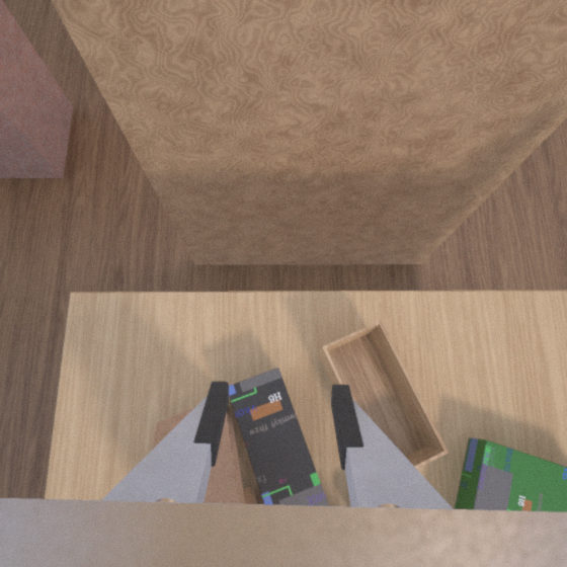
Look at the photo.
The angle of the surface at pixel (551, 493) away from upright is 90 deg.
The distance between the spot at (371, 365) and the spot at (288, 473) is 15.6 cm.
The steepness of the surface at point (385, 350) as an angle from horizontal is 90 deg.
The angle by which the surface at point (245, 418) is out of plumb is 90 deg.
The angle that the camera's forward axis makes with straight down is 16 deg.
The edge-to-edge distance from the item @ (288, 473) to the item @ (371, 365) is 5.0 cm.
